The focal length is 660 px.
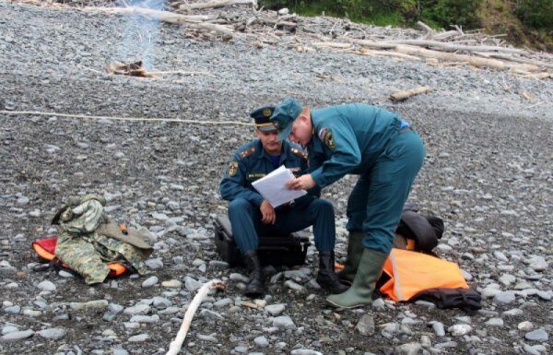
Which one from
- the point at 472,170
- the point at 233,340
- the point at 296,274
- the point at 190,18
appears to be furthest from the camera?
the point at 190,18

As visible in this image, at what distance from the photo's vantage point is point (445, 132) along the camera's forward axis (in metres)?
11.7

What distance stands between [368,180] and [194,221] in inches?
85.2

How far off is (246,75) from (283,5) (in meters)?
18.8

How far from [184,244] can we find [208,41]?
12142 millimetres

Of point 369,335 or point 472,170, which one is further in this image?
point 472,170

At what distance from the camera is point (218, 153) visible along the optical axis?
8.94 metres

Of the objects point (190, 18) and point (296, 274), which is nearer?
point (296, 274)

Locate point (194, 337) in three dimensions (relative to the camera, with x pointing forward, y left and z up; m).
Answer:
(4.32, 0.53, -1.04)

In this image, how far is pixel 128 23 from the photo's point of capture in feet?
58.3

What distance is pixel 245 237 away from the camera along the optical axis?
513 cm

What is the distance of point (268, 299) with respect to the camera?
499 centimetres

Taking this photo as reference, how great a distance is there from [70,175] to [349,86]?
338 inches

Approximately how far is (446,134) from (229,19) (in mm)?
10276

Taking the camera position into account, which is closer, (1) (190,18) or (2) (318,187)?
(2) (318,187)

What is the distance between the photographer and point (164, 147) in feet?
28.9

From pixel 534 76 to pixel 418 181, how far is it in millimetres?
12523

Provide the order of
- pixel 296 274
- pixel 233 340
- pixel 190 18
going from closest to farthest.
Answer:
pixel 233 340, pixel 296 274, pixel 190 18

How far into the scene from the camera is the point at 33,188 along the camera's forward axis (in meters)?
6.98

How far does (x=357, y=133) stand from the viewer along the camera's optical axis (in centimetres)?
478

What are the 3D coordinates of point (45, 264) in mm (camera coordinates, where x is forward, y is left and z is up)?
(5195, 1819, -683)

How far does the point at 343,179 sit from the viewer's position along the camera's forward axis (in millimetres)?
8672

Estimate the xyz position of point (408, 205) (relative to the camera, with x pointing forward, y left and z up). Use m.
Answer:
(6.53, -1.31, -0.27)
